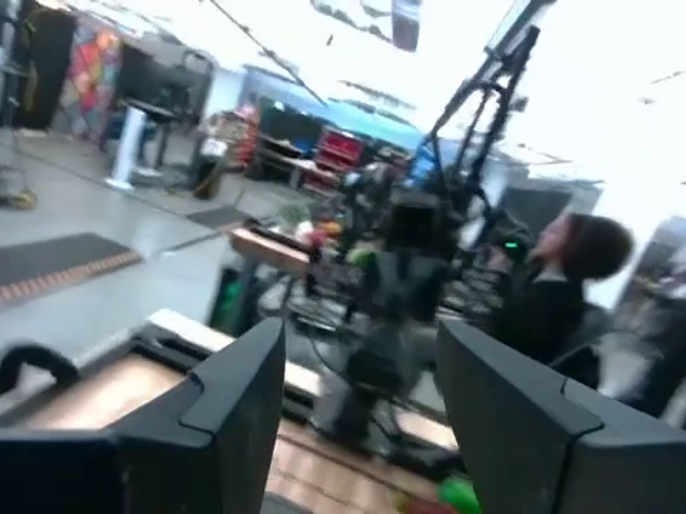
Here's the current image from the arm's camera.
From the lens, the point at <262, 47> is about 514.0 cm away.
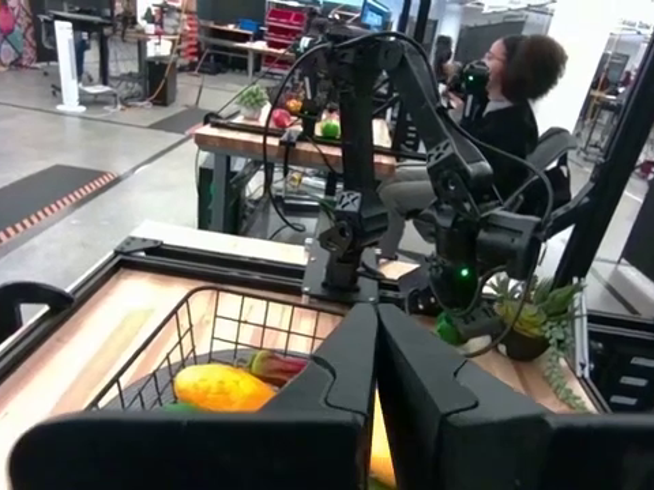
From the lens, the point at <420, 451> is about 6.7 cm away.
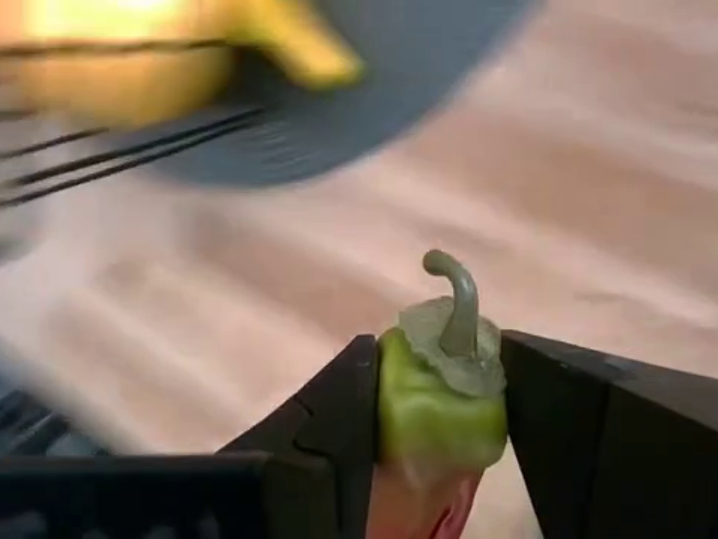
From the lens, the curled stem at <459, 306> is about 9.6 cm away.
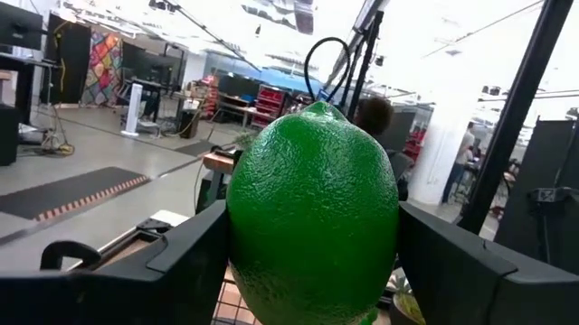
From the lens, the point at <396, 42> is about 494.5 cm away.
